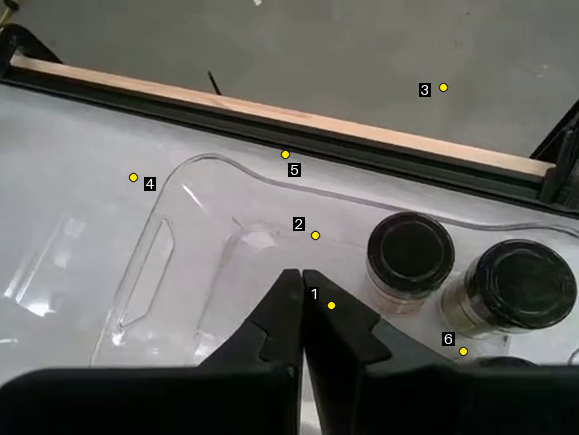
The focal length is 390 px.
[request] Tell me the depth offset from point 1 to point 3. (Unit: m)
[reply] 1.224 metres.
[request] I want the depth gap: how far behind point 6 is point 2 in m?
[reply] 0.050 metres.
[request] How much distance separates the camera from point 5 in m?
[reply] 0.370 metres.
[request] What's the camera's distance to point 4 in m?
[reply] 0.392 metres.
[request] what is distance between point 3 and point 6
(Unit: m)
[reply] 1.202 metres.
